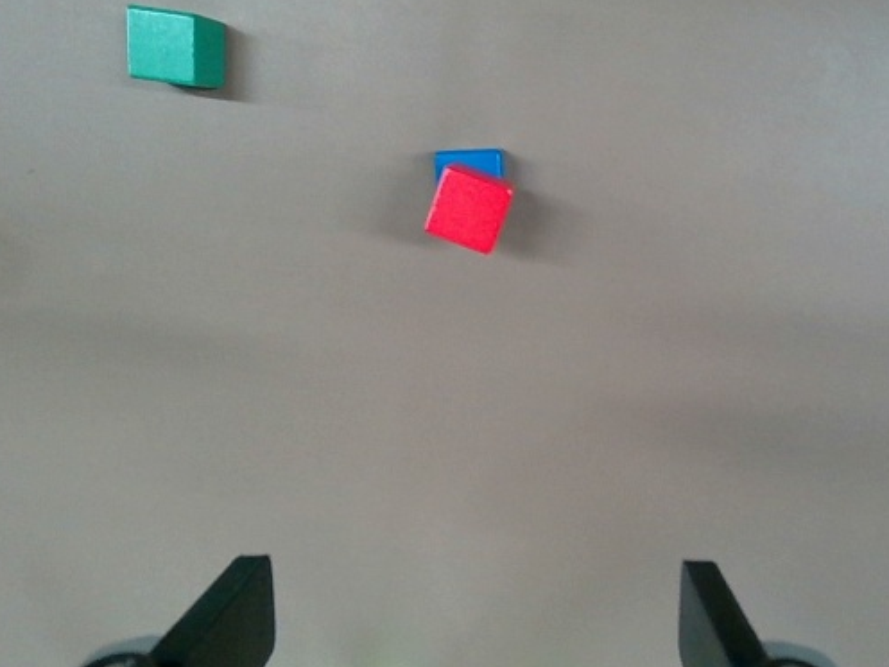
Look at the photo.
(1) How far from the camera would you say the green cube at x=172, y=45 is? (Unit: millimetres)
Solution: Around 496 mm.
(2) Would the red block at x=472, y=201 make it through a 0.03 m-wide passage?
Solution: No.
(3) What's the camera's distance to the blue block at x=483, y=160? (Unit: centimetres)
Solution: Around 52.0 cm.
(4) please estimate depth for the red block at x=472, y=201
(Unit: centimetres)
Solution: Around 47.9 cm.
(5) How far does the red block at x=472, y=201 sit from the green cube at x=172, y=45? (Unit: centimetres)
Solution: Around 24.7 cm.
